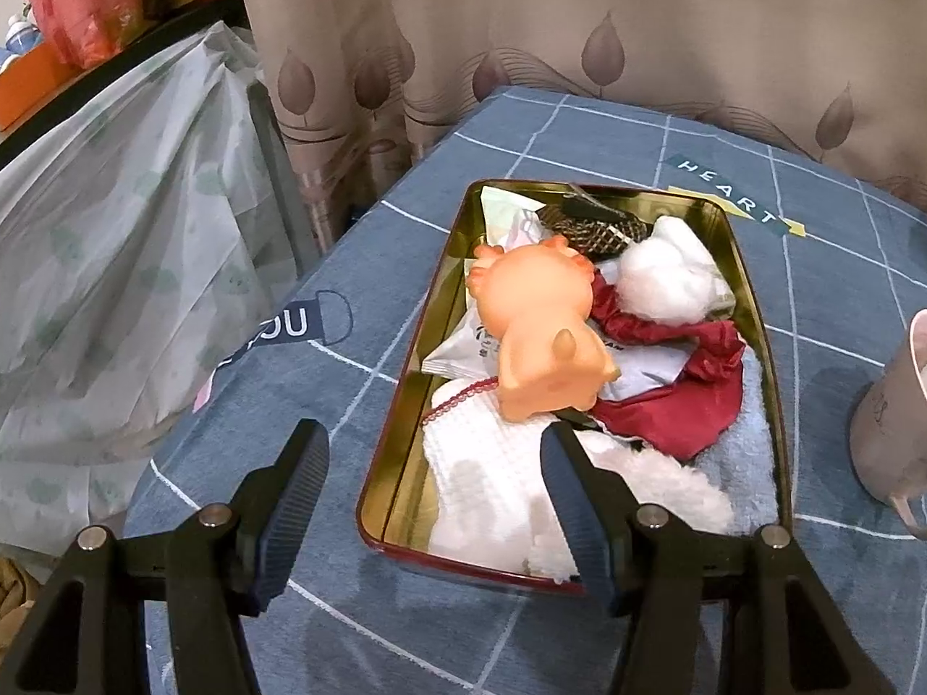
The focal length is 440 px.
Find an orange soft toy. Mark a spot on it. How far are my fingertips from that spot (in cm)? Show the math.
Where the fingertips would meet: at (432, 423), depth ≈ 13.1 cm
Orange soft toy: at (535, 293), depth ≈ 18.0 cm
Ahead = object depth - fingertip depth = 18.0 - 13.1 = 4.9 cm
Right of the fingertips ≈ 4.2 cm
Down from the fingertips ≈ -4.1 cm
Total distance = √(ahead² + right² + down²) = √(4.9² + 4.2² + (-4.1)²) = 7.6 cm
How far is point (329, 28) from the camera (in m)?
0.483
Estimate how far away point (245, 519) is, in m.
0.072
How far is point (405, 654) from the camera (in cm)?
15.2
